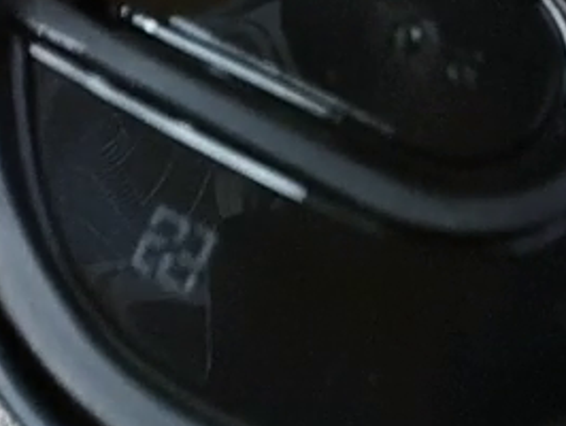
| the spot at pixel 256,33 distance from lens | 5.2 cm. |
| depth at the spot at pixel 290,422 | 4.4 cm. |
| distance from camera to the spot at pixel 484,365 | 4.5 cm. |
| estimated depth of the spot at pixel 428,260 | 4.6 cm. |
| depth of the spot at pixel 226,26 | 5.3 cm. |
| distance from the spot at pixel 290,422 to the spot at pixel 226,26 | 2.9 cm. |
| camera depth of the spot at pixel 318,50 | 5.1 cm. |
| direct distance the spot at pixel 477,352–the spot at pixel 318,50 | 2.4 cm. |
